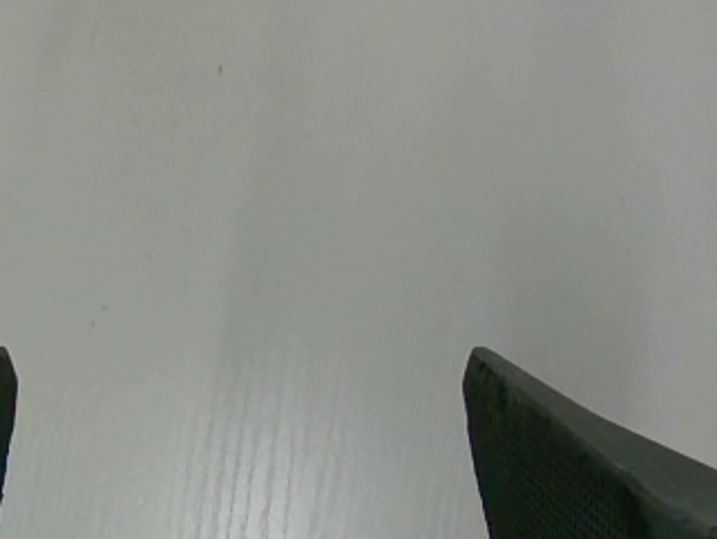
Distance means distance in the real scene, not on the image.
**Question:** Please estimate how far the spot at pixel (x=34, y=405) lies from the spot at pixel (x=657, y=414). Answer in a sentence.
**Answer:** It's about 21.8 cm.

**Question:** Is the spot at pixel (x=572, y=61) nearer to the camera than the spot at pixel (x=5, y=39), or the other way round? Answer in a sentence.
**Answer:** The nearer one is the spot at pixel (x=572, y=61).

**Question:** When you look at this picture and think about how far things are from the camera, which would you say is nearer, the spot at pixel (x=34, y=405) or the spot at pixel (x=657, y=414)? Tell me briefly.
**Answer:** The spot at pixel (x=657, y=414), it seems.

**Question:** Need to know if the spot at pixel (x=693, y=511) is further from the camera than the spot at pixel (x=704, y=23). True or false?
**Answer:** False.

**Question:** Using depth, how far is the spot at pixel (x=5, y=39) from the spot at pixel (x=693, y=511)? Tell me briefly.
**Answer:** Around 36.4 cm.

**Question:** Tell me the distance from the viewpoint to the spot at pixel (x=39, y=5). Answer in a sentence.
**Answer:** I'd say 37.1 cm.

